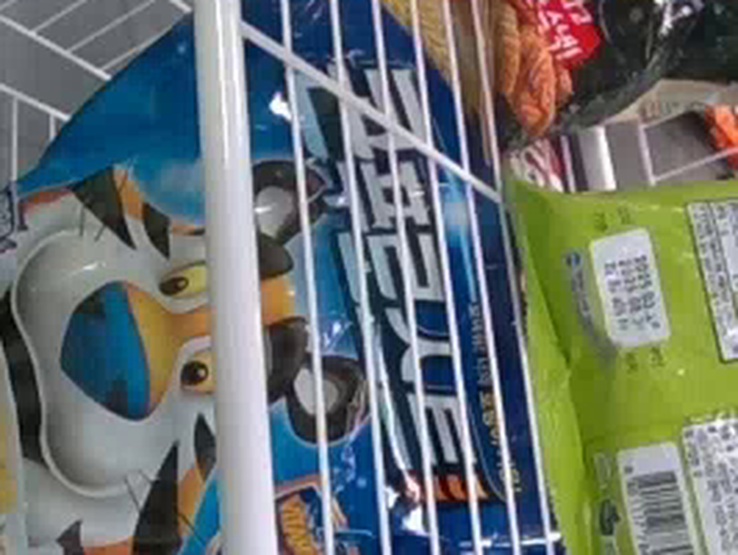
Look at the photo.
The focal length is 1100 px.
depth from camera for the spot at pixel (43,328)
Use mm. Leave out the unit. 438
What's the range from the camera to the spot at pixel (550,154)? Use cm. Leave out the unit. 47.7
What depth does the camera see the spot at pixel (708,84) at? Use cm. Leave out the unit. 43.0
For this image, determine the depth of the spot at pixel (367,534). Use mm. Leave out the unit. 397
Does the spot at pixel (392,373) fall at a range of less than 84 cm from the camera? Yes
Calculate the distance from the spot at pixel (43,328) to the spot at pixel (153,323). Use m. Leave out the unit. 0.048
